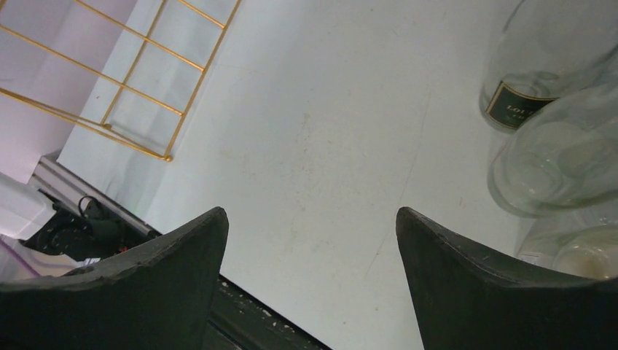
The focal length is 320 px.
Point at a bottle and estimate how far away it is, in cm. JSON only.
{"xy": [552, 175], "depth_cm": 22.9}
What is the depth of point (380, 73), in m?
0.44
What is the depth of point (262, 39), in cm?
52.9
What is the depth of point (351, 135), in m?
0.44
